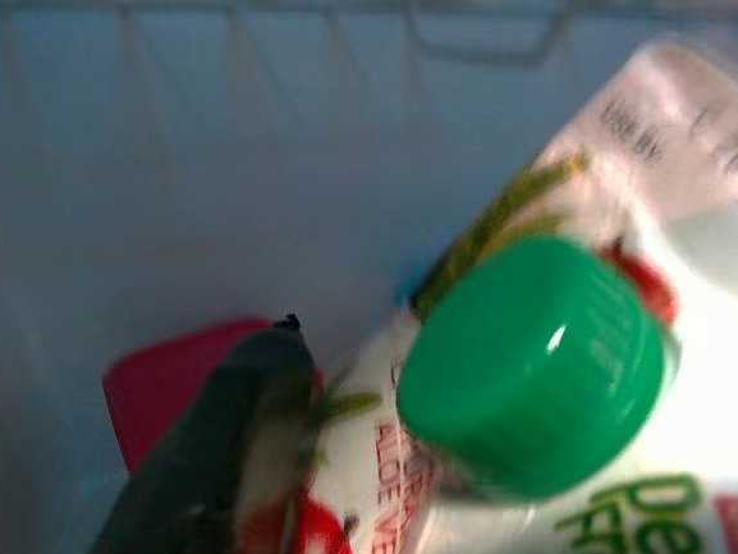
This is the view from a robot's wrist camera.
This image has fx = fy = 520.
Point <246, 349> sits 8 centimeters from the camera.
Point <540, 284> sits 6 centimeters from the camera.
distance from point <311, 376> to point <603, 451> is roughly 4 centimeters
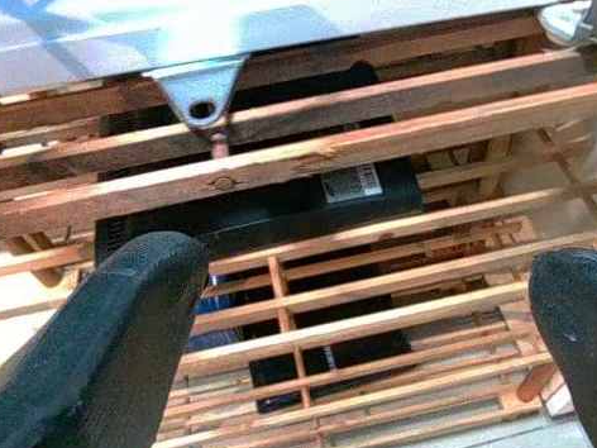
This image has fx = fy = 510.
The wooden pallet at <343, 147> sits 22 centimeters from the camera.
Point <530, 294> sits 10 centimeters from the camera.
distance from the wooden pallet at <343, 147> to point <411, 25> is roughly 9 centimeters
